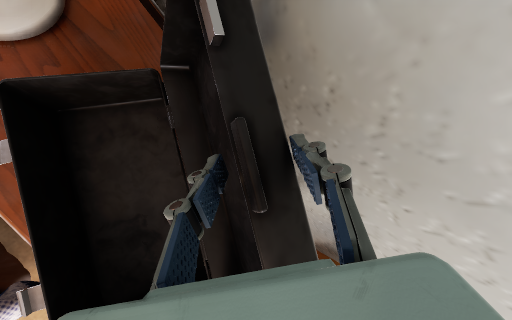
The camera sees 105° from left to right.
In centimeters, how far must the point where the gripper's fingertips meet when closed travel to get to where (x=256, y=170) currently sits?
3.2

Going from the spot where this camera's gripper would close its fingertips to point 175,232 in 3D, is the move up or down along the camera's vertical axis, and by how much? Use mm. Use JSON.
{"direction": "down", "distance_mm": 31}

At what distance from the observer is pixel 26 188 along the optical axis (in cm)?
27.1

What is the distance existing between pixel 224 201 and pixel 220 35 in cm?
26.0

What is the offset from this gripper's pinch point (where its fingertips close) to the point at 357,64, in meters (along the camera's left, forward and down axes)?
(-0.111, 0.047, -0.110)

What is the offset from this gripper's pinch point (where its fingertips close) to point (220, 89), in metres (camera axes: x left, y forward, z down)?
(0.028, -0.023, -0.057)

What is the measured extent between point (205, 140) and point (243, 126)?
0.729ft

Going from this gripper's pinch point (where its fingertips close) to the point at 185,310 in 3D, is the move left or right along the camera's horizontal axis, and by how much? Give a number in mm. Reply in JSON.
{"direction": "left", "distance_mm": 17}

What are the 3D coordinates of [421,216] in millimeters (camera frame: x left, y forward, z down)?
(-243, 289, 83)

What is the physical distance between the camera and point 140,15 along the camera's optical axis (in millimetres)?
448

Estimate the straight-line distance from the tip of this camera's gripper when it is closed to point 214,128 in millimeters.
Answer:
168

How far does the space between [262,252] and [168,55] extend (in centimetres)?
31.2

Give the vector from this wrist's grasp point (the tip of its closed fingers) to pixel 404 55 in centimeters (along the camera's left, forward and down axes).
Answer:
(-13.5, 1.0, -10.0)

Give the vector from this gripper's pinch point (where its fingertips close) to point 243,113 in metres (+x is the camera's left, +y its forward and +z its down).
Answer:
(0.011, -0.017, -0.041)

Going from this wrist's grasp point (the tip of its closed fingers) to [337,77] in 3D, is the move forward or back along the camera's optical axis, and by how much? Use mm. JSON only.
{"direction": "forward", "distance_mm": 76}

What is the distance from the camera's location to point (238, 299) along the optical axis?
41 mm

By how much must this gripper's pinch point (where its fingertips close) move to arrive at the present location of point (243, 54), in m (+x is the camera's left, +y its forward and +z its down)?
(0.012, -0.009, -0.091)

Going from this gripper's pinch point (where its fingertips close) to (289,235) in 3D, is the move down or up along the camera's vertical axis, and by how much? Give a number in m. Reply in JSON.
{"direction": "down", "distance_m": 0.056}

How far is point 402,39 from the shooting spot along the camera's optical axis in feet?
0.570

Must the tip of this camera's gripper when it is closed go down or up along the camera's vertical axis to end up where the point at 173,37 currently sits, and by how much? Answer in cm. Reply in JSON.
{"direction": "up", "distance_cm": 17.3}
